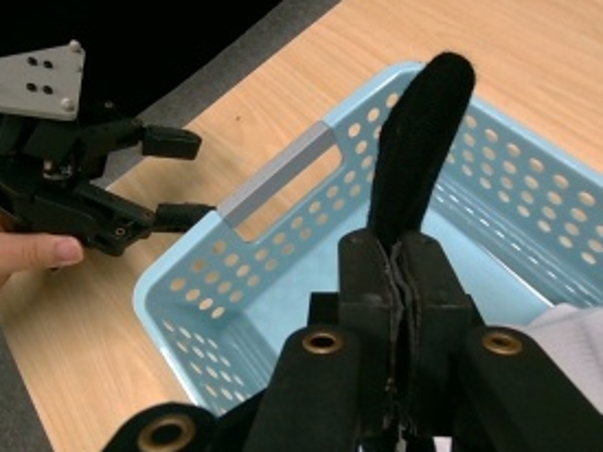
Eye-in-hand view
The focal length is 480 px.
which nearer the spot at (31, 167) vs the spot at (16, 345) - the spot at (31, 167)
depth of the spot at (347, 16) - 43.3 centimeters
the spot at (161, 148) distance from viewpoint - 36.5 centimeters
